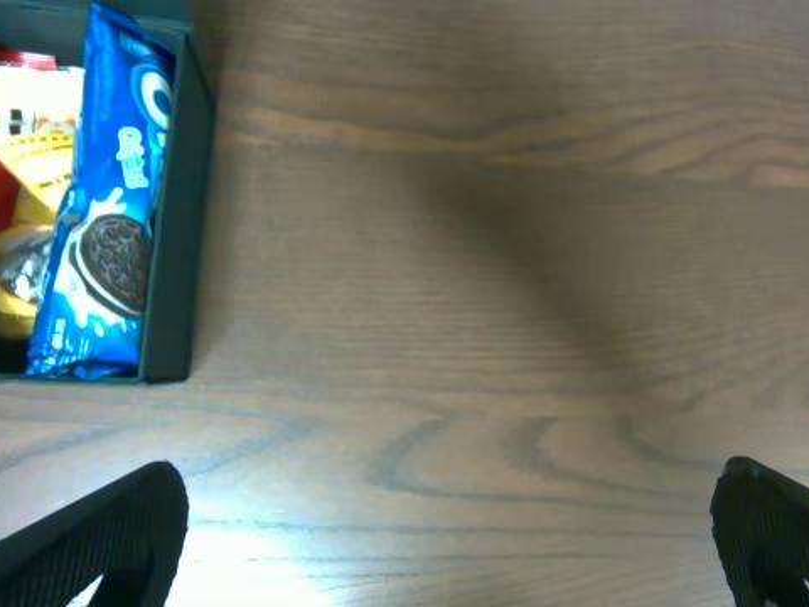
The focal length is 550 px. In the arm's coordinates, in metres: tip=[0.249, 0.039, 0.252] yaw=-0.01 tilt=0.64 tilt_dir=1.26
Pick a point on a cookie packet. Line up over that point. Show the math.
Cookie packet: at (88, 322)
Spot straight below the gripper: (357, 426)
Error right in the picture: about -0.129 m
Error up in the picture: about 0.051 m
Picture right, in the arm's axes = (cos(yaw), sin(yaw)) = (cos(-0.01), sin(-0.01)) = (1.000, -0.010)
Picture up, in the arm's axes = (-sin(yaw), cos(yaw)) = (0.010, 1.000)
Move = error right * picture right + error up * picture up = -0.129 * (1.000, -0.010) + 0.051 * (0.010, 1.000) = (-0.128, 0.052) m
New position = tip + move = (0.249, 0.039) + (-0.128, 0.052) = (0.121, 0.091) m
Length of the move = sqrt((-0.128)^2 + 0.052^2) = 0.138 m
Lined up already (within 0.02 m)? 0.138 >= 0.02, so no
